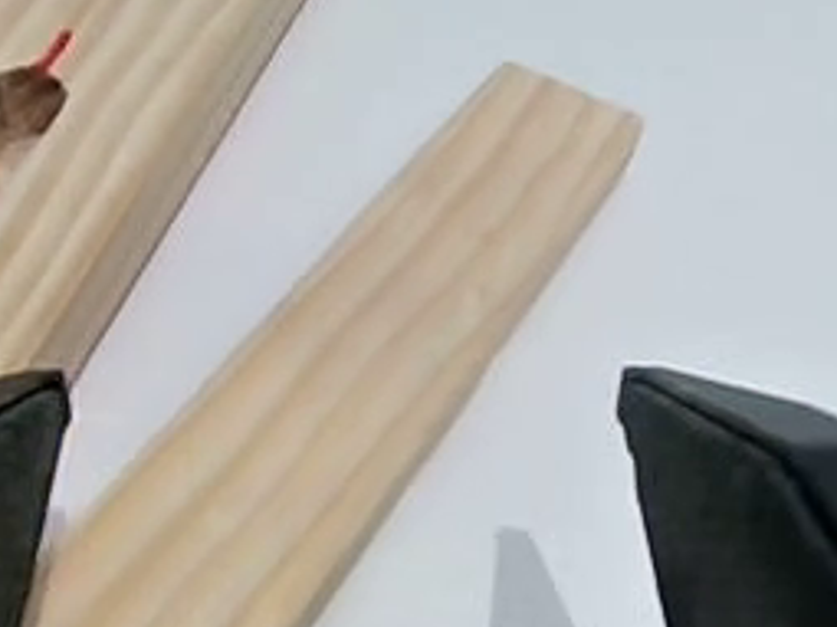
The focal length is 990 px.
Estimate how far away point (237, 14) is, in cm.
14.8
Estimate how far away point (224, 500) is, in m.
0.11
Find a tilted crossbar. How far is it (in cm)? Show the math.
Pixel: (346, 379)
Edges: (143, 456), (336, 587)
Size in pixels = sqrt((336 - 143)^2 + (587 - 456)^2) = 233 px
Real size ≈ 2.8 cm
Depth = focal length * real size / size in pixels = 990 * 2.8 / 233 = 11.9 cm
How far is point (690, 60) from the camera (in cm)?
17.8
